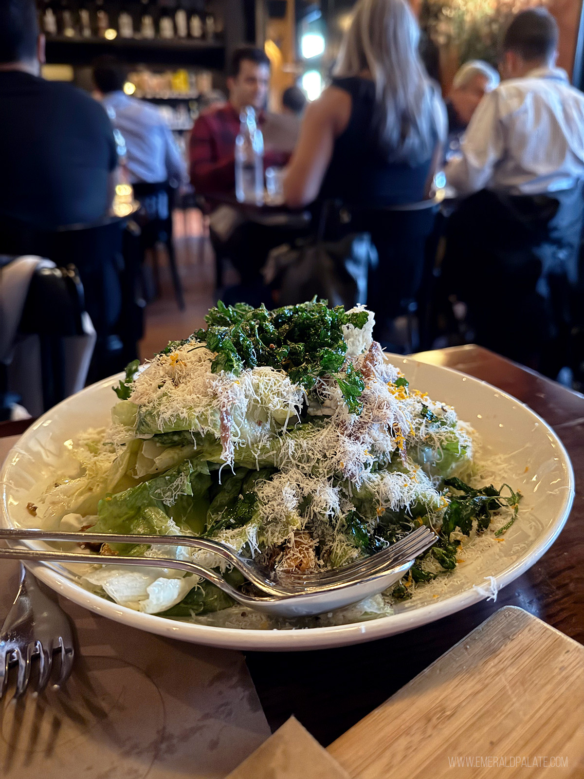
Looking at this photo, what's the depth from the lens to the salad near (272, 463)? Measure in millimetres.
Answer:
360 mm
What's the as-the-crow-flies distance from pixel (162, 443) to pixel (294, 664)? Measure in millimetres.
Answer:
122 mm
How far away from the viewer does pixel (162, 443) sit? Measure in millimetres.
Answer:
358 mm
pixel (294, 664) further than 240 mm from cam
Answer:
Yep
